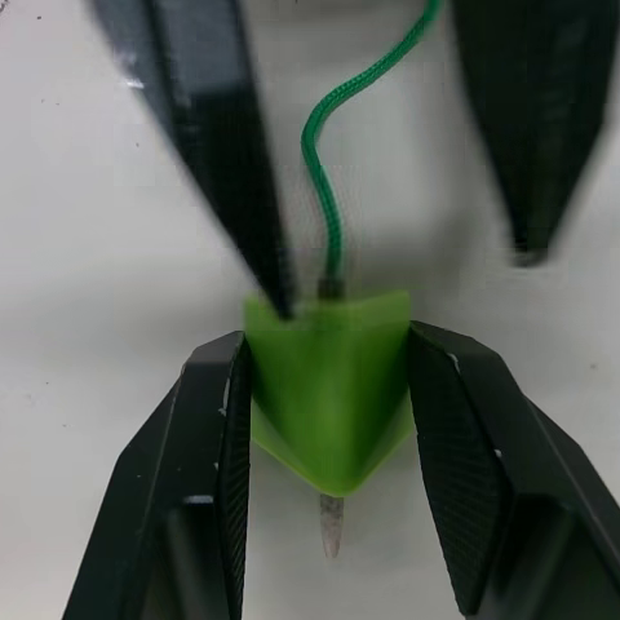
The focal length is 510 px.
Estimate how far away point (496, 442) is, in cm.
6.2
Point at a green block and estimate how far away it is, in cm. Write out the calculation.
Location: (332, 412)
Endpoints: (326, 302), (335, 496)
Size in the image = sqrt((335 - 326)^2 + (496 - 302)^2) = 194 px
Physical size ≈ 3.5 cm
Depth = focal length * physical size / size in the image = 510 * 3.5 / 194 = 9.2 cm
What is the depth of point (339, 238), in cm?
10.4
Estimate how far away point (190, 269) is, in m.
0.11
